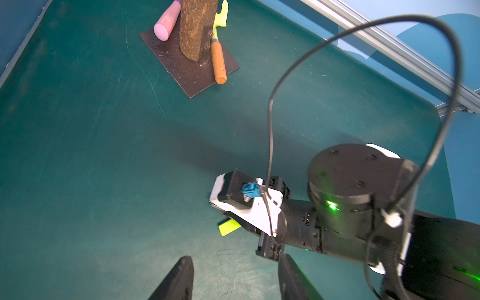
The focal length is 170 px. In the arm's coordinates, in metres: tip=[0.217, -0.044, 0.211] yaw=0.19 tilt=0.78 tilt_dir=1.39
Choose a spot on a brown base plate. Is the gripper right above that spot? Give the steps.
Brown base plate: at (194, 76)
Spot straight below the gripper: (197, 217)
Gap right in the image ~ -0.020 m
Gap up in the image ~ 0.244 m
Image right, in the arm's axes = (cos(yaw), sin(yaw)) = (cos(0.19), sin(0.19)) = (0.982, 0.189)
Image up, in the arm's axes = (-sin(yaw), cos(yaw)) = (-0.189, 0.982)
Move = gap right * image right + gap up * image up = -0.020 * (0.982, 0.189) + 0.244 * (-0.189, 0.982) = (-0.066, 0.236) m
New position = tip + move = (0.217, -0.044) + (-0.066, 0.236) = (0.151, 0.192) m
Distance to move = sqrt((-0.066)**2 + 0.236**2) = 0.245 m
Lined up (within 0.02 m)? 0.245 >= 0.02, so no
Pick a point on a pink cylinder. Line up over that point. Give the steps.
Pink cylinder: at (164, 26)
Spot straight below the gripper: (197, 217)
Gap right in the image ~ -0.078 m
Gap up in the image ~ 0.301 m
Image right, in the arm's axes = (cos(yaw), sin(yaw)) = (cos(0.19), sin(0.19)) = (0.982, 0.189)
Image up, in the arm's axes = (-sin(yaw), cos(yaw)) = (-0.189, 0.982)
Move = gap right * image right + gap up * image up = -0.078 * (0.982, 0.189) + 0.301 * (-0.189, 0.982) = (-0.133, 0.281) m
New position = tip + move = (0.217, -0.044) + (-0.133, 0.281) = (0.084, 0.237) m
Distance to move = sqrt((-0.133)**2 + 0.281**2) = 0.311 m
Lined up before moving (within 0.02 m)? 0.311 >= 0.02, so no
